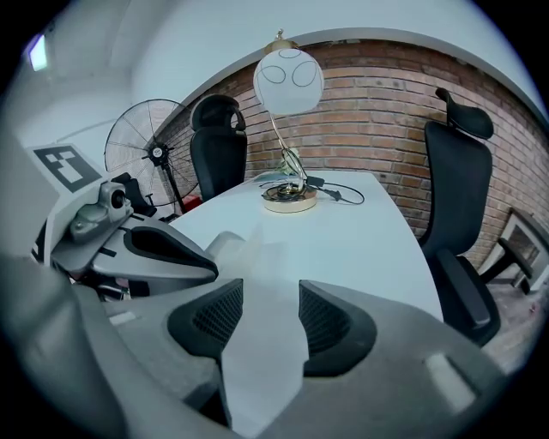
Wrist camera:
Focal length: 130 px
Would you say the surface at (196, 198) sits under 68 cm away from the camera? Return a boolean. false
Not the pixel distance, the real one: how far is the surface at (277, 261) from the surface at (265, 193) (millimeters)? Measured in 3D, the distance from the surface at (277, 261) to the surface at (265, 193) is 201 mm.
